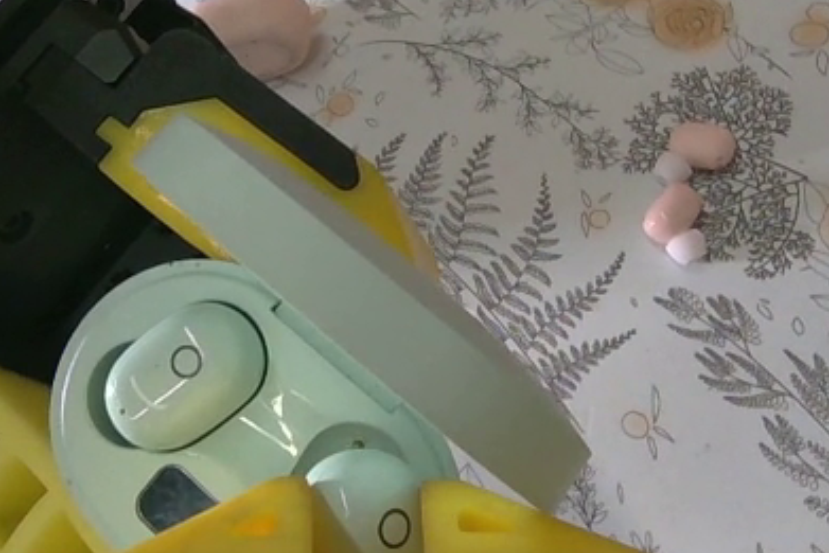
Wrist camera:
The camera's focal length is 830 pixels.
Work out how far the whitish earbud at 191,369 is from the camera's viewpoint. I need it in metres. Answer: 0.102
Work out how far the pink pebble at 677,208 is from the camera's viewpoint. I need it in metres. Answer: 0.272
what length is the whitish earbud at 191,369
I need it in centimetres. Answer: 2.1
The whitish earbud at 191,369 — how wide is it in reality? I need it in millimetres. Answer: 15
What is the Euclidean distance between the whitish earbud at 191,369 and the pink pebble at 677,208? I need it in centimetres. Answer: 21.2
